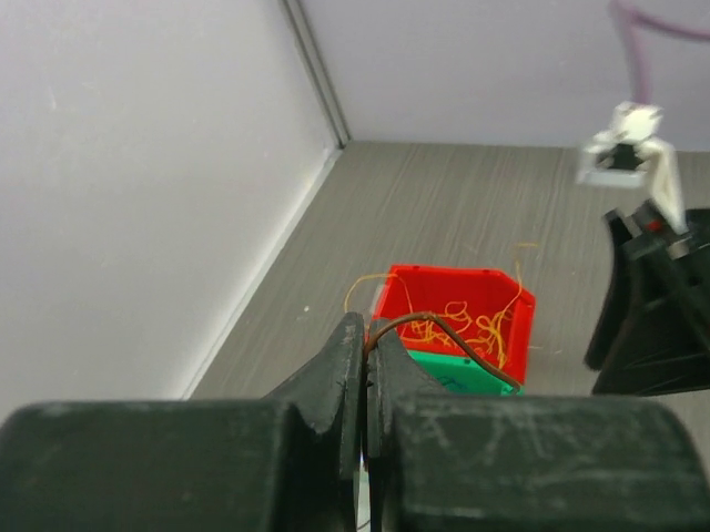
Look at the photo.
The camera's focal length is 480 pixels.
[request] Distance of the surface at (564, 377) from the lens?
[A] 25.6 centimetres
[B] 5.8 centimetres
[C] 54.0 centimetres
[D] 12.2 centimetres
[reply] C
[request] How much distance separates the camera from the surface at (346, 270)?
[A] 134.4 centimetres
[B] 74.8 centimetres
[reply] B
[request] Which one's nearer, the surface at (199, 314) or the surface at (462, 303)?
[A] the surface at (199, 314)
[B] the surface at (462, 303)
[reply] B
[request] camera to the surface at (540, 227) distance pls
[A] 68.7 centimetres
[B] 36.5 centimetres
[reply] A
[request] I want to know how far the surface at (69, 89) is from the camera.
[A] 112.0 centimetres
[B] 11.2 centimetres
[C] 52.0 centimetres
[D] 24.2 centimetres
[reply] C
